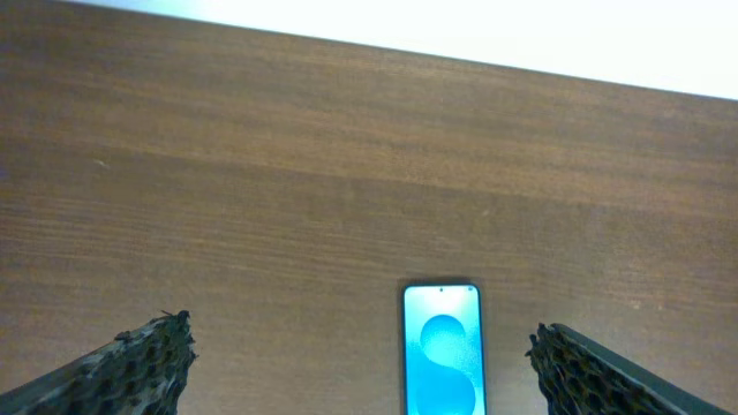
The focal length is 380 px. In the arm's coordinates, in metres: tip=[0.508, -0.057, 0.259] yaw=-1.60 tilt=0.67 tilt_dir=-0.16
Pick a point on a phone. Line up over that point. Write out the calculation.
Phone: at (442, 307)
Going straight down, the gripper lands at: (339, 302)
Offset right in the image ≈ 0.098 m
Offset up in the image ≈ -0.004 m
Image right, in the arm's axes = (cos(yaw), sin(yaw)) = (cos(-1.60), sin(-1.60)) = (-0.029, -1.000)
Image up, in the arm's axes = (-sin(yaw), cos(yaw)) = (1.000, -0.029)
Move = offset right · image right + offset up · image up = 0.098 · (-0.029, -1.000) + (-0.004) · (1.000, -0.029) = (-0.007, -0.098) m
New position = tip + move = (0.508, -0.057) + (-0.007, -0.098) = (0.501, -0.155) m
Distance to move = √((-0.007)² + (-0.098)²) = 0.098 m
Lined up before moving (within 0.02 m)? 0.098 ≥ 0.02, so no
